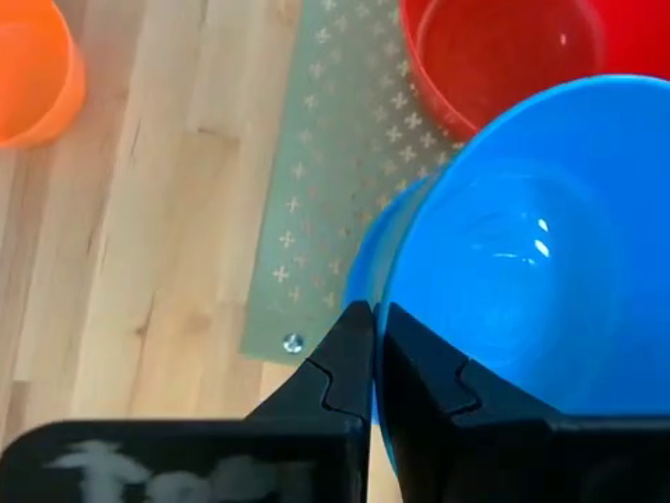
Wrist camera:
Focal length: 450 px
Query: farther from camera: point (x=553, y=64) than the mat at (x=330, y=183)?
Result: No.
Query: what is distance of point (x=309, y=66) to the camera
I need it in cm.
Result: 34.6
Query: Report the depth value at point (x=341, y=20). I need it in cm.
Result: 34.8
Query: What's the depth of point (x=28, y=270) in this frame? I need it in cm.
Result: 33.2
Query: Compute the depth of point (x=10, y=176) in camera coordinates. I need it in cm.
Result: 33.4
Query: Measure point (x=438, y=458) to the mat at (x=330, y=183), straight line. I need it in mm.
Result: 291
